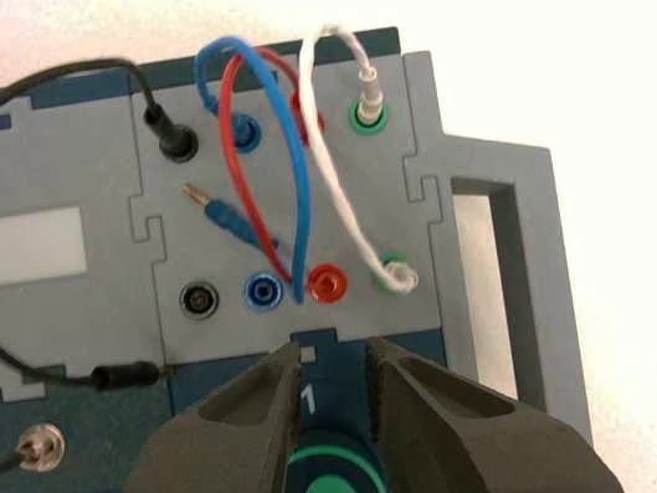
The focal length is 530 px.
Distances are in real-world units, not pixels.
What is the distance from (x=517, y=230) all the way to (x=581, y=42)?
150mm

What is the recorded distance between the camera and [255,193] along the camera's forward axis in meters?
0.187

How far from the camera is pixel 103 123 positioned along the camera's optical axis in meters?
0.188

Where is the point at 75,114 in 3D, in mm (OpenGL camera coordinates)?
(-91, 48, -188)

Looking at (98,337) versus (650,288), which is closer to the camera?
(98,337)

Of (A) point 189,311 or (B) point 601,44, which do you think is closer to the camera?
(A) point 189,311

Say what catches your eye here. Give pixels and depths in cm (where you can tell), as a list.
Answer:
- grey socket panel [277, 235]
- blue wire [301, 191]
- red socket [327, 282]: 18.5 cm

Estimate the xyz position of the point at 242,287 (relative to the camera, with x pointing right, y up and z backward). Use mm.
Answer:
(-30, -15, -185)

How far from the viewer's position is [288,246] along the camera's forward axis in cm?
18.5

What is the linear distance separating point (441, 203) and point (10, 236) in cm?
15.5

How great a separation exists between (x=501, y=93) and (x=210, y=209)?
0.179m

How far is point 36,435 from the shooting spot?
0.590ft

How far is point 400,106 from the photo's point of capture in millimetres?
189

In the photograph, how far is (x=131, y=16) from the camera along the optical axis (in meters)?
0.278

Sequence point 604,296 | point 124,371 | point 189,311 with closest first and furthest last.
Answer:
point 124,371, point 189,311, point 604,296

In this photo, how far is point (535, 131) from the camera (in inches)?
11.01

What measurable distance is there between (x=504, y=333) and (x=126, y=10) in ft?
0.854

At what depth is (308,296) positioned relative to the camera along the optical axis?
18.5 centimetres
